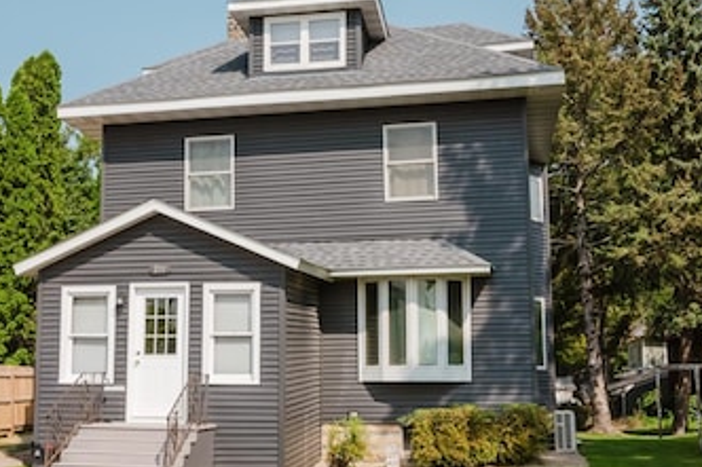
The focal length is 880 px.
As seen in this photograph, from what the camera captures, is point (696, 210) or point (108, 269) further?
point (696, 210)

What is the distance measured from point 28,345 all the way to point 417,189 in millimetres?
17644

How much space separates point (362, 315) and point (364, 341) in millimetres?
485

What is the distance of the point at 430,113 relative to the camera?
17565 millimetres

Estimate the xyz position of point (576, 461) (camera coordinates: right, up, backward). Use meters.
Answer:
(4.04, -4.11, -15.70)

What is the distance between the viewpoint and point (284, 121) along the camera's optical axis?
59.3ft

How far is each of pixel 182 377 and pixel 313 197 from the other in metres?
5.04

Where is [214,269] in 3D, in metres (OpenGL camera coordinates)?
(-2.28, -0.60, -14.56)

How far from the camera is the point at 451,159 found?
17389mm

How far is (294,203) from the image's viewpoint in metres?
17.8

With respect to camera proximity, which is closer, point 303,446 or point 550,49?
point 303,446

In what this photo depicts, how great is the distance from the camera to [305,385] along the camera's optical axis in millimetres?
15634

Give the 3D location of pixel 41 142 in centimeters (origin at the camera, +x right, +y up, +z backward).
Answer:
(-1092, 320, -3075)

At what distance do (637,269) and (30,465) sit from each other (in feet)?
68.4

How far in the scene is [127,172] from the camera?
18.5 metres

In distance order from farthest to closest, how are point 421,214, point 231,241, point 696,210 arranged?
point 696,210
point 421,214
point 231,241

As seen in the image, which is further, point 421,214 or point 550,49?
point 550,49

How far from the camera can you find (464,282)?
16676 millimetres

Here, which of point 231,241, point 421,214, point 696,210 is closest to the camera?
point 231,241

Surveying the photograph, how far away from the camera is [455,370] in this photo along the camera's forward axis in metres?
16.4

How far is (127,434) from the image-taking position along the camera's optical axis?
1349 cm

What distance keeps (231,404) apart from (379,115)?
675 centimetres

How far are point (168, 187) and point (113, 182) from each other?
126cm
